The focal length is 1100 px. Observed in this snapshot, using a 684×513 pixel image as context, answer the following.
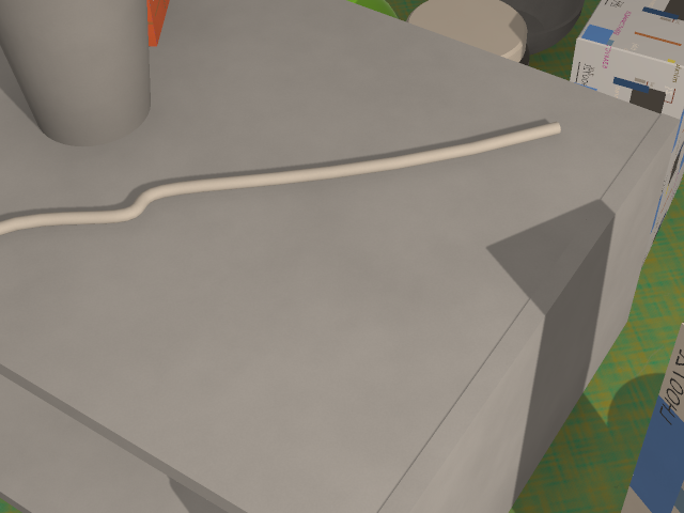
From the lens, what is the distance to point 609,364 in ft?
2.168

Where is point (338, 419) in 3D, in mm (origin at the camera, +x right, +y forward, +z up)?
(-1, 443, -66)

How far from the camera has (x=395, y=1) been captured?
0.924 m

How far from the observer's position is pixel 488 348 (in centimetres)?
46.6

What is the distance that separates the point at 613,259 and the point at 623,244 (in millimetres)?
12

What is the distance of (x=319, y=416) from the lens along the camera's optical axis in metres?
0.445

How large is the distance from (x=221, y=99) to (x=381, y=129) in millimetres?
88

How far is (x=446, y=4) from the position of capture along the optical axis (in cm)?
70.9

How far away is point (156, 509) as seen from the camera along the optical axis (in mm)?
590

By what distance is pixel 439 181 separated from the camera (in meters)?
0.537

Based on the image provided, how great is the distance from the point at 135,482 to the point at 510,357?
245mm

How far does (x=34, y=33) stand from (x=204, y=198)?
4.27 inches

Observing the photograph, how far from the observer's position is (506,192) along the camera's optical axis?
20.89 inches

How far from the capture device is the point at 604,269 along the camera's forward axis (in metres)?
0.551

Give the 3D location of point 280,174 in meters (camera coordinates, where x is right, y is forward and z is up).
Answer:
(-0.030, 0.534, 0.040)

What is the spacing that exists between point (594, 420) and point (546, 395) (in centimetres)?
9.3

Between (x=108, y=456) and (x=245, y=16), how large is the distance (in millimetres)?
262

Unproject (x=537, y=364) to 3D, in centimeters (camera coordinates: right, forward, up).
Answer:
(9.0, 50.4, -5.0)
